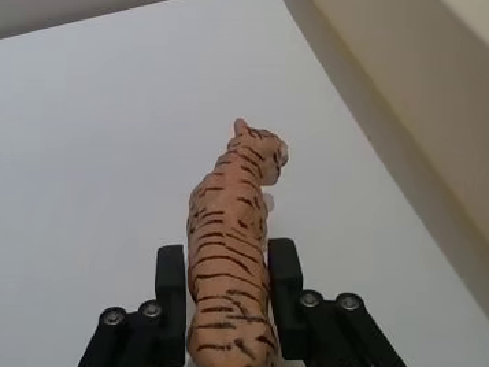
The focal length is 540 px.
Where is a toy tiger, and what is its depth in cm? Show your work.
Location: (236, 200)
Opposite edges: (188, 245), (266, 249)
Apparent size = √((266 − 188)² + (249 − 245)²) = 78 px
Real size ≈ 2.3 cm
Distance = focal length × real size / apparent size = 540 × 2.3 / 78 = 15.9 cm
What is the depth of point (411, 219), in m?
0.211
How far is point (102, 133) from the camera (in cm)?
23.8
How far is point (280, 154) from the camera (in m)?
0.178
